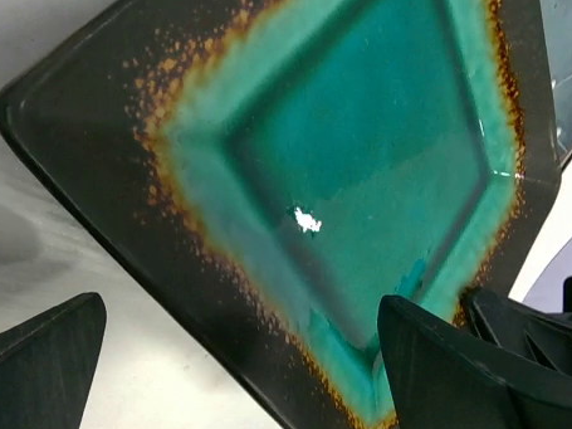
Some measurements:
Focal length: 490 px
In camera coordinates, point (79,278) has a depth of 162 mm.
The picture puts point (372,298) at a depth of 194 mm.
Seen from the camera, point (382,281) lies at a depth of 199 mm.
